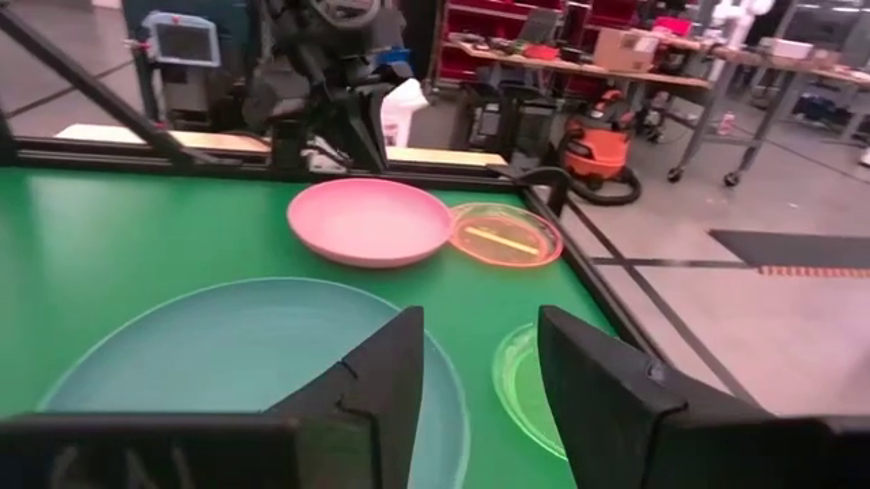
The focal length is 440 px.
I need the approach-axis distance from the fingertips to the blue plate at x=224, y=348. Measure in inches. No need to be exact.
About 8 inches, forward only.
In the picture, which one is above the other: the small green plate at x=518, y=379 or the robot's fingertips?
The robot's fingertips appear above the small green plate at x=518, y=379 in the picture.
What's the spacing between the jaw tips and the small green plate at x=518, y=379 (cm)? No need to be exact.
The fingertips are 29 centimetres from the small green plate at x=518, y=379.
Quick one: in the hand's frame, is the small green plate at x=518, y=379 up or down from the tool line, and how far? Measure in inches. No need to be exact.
The gripper's vertical error to the small green plate at x=518, y=379, expressed in its own frame, is 7 inches down.
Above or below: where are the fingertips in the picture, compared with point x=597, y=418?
The fingertips appear above point x=597, y=418 in the picture.
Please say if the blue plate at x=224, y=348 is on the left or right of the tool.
My answer: left.
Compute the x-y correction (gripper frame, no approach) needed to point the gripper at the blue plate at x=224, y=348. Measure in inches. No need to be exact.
The alignment correction needed for the blue plate at x=224, y=348 in gripper coordinates is 7 inches left and 6 inches down.
